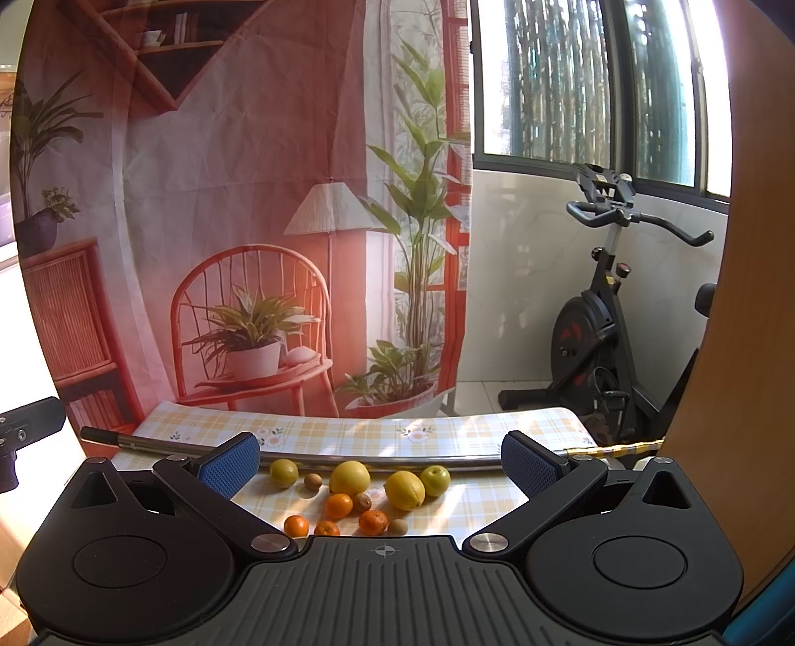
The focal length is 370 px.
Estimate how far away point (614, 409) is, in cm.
82.5
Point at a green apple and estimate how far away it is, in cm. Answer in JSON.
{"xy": [435, 476], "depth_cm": 51.9}
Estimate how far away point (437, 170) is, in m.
0.960
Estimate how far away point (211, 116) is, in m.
0.606
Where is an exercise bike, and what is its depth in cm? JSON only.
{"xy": [595, 377], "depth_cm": 87.8}
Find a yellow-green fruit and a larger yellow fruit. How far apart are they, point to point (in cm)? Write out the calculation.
Yellow-green fruit: at (349, 478), depth: about 51.4 cm
Larger yellow fruit: at (404, 490), depth: about 48.9 cm
Offset across the image: about 7.9 cm
Depth offset = 51.4 - 48.9 = 2.5 cm
Distance = sqrt(offset across the image^2 + depth offset^2) = sqrt(7.9^2 + 2.5^2) = 8.3 cm
